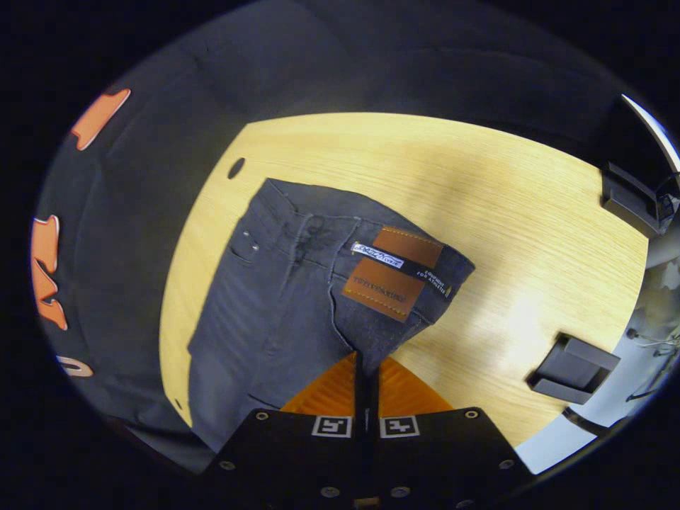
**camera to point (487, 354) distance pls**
roughly 4.8 inches

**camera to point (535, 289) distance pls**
roughly 4.5 inches

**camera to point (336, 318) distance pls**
roughly 6.8 inches

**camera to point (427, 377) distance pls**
roughly 5.4 inches

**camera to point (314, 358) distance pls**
roughly 6.9 inches

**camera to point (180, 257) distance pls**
roughly 16.9 inches

